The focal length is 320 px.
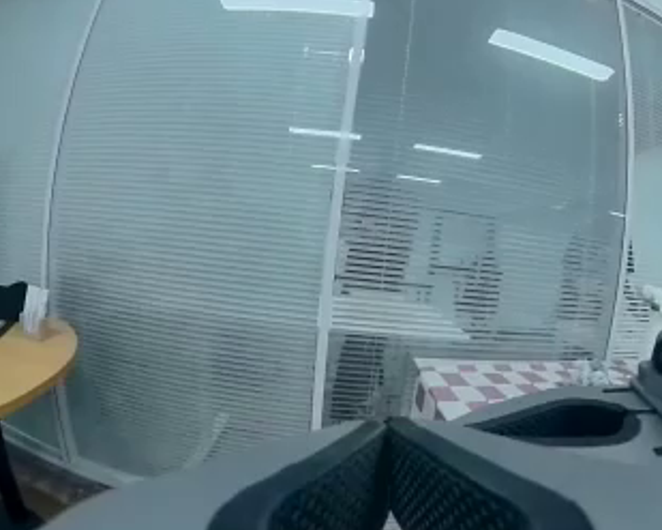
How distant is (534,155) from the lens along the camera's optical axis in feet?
3.05

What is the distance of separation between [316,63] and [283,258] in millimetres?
643

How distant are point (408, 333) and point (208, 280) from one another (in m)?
0.66

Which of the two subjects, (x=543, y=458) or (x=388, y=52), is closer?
(x=543, y=458)

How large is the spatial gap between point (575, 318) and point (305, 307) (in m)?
0.95

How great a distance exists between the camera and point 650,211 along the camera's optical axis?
901 millimetres

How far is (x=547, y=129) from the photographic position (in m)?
0.92

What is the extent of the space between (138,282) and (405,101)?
106.8cm

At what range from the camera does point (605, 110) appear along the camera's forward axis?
889 millimetres

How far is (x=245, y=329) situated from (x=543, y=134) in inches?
47.40

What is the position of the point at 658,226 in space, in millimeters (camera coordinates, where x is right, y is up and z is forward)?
(1302, 147, 903)

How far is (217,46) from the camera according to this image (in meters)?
0.97

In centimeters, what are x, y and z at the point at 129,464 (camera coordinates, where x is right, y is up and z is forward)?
(-82.5, -79.3, 111.0)

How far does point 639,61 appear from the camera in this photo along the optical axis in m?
0.85

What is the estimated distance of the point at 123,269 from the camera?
104.5cm

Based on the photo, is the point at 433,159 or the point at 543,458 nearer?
the point at 543,458

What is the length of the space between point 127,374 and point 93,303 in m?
0.28

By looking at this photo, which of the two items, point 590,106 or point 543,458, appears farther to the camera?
point 590,106

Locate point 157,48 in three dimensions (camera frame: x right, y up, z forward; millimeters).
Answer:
(-645, 761, 979)

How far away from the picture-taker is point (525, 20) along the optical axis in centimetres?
88.6

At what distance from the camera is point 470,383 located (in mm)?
796
